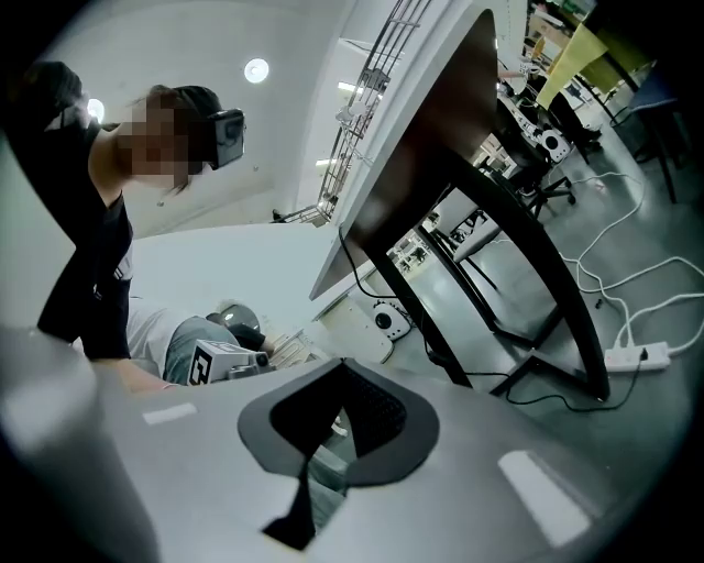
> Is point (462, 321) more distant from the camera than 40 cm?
yes
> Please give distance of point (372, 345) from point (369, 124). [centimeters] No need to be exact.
371 cm
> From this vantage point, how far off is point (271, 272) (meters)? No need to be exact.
2.00 m
